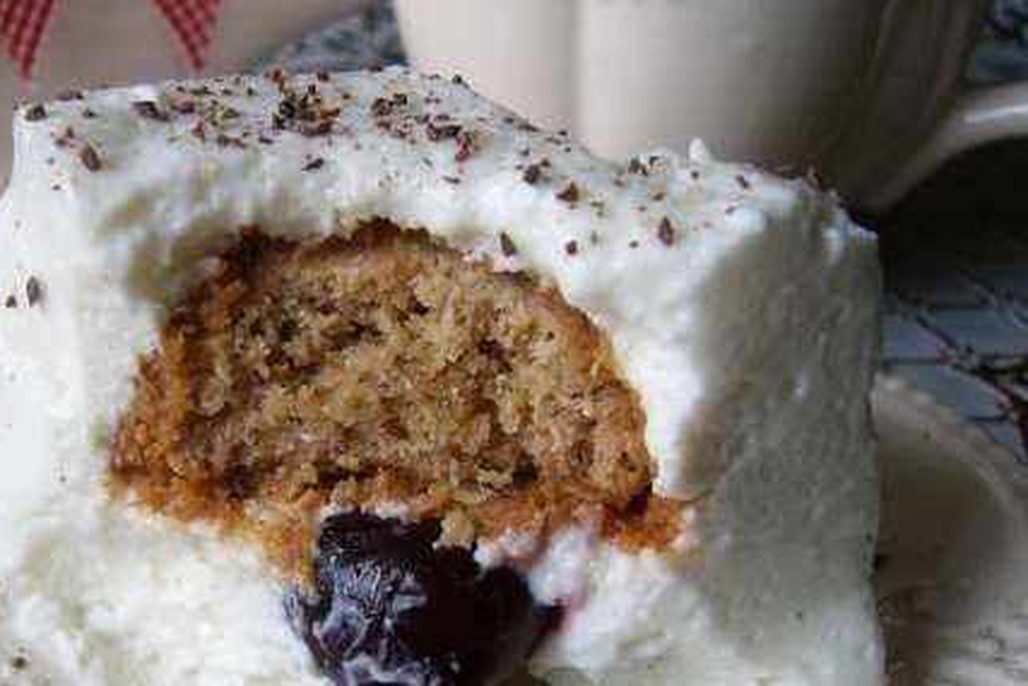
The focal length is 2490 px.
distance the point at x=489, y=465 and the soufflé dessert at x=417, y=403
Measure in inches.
0.4 in
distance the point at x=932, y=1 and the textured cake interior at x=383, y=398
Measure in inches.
3.7 in
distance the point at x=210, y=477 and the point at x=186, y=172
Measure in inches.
1.1 in
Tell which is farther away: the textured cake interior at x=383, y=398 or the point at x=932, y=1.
the point at x=932, y=1
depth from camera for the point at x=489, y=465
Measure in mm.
227 mm
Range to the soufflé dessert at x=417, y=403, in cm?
22.6 cm
